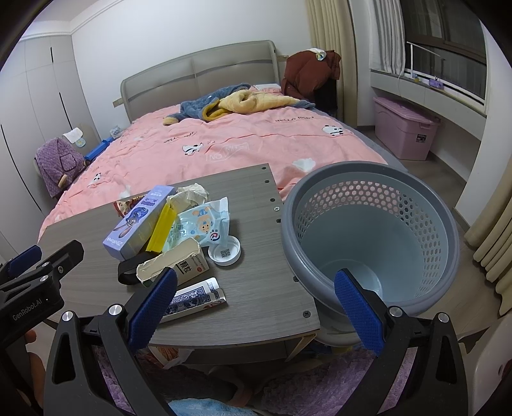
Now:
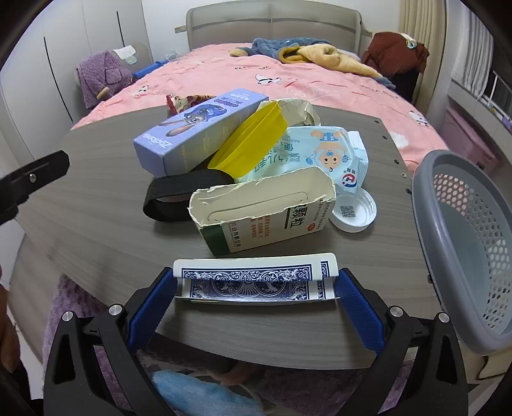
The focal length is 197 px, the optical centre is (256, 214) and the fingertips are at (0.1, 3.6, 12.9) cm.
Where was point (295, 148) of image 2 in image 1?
[184, 227]
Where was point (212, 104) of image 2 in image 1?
[140, 207]
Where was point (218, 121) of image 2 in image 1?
[144, 220]
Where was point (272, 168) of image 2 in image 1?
[174, 242]
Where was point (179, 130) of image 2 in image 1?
[124, 232]
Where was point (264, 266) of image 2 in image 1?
[181, 293]
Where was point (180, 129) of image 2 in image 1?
[125, 231]
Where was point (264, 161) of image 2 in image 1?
[170, 239]
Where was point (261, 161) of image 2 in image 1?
[168, 240]
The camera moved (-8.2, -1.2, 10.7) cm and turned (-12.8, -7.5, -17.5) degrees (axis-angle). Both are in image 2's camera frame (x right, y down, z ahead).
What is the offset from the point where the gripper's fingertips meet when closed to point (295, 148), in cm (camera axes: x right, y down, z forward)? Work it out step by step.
In image 1: (184, 227)
Lens distortion: too large to triangulate
Depth ≈ 14.0 cm
Right of the camera ≈ 2.9 cm
Down from the camera ≈ -4.9 cm
Offset = (right, down, depth) - fingertips = (2.9, -4.9, 14.0) - (0.1, 3.6, 12.9) = (2.8, -8.5, 1.1) cm
Between the fingers? no
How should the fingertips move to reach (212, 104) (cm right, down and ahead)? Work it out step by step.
In image 1: (140, 207)
Lens distortion: too large to triangulate
Depth ≈ 17.0 cm
Right of the camera ≈ -4.3 cm
Down from the camera ≈ -10.9 cm
Offset = (right, down, depth) - fingertips = (-4.3, -10.9, 17.0) - (0.1, 3.6, 12.9) = (-4.4, -14.5, 4.1) cm
Between the fingers? no
